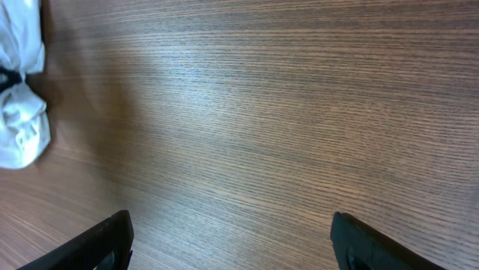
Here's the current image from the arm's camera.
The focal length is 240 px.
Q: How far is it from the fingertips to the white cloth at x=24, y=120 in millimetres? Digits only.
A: 366
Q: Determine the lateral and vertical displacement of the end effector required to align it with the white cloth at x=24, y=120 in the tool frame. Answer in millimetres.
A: left: 285, down: 45
